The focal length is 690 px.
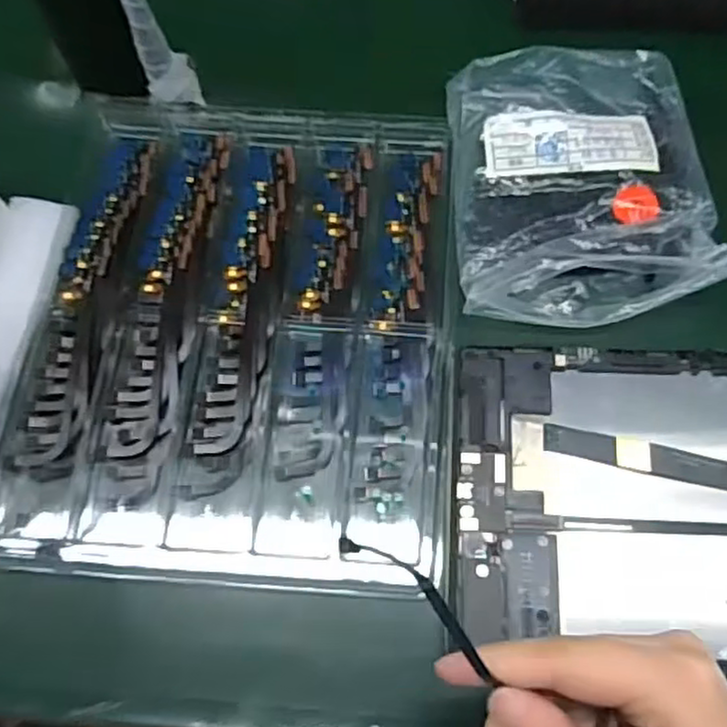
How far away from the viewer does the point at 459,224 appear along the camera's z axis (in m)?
0.386

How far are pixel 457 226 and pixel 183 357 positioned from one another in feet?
0.538

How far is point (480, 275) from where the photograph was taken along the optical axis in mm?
370

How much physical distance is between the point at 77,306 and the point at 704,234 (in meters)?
0.337

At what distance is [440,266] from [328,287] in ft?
0.205

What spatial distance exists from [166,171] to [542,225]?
0.215 metres

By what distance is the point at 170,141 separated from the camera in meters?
0.421

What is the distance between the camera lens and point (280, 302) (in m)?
0.375

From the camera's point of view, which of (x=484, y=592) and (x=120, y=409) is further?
(x=120, y=409)

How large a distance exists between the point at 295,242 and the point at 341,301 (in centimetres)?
4.4

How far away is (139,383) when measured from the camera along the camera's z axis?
1.173 feet

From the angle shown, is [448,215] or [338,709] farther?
[448,215]

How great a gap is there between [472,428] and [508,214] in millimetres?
132

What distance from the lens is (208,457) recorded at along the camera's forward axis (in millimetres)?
344

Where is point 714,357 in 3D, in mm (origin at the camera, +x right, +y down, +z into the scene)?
(172, -3, 322)

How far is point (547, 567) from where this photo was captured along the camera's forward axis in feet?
0.953

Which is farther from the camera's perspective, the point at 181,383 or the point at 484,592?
the point at 181,383

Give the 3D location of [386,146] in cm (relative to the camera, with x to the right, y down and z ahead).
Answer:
(1.6, -12.7, 41.4)

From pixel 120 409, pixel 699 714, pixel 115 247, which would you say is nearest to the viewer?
pixel 699 714

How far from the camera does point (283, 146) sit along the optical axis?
424 mm

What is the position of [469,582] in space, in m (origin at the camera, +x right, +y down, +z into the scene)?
(0.047, 0.096, 0.291)

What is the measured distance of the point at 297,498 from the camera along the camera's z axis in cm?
33.4

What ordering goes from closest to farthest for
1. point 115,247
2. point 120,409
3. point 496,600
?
point 496,600
point 120,409
point 115,247
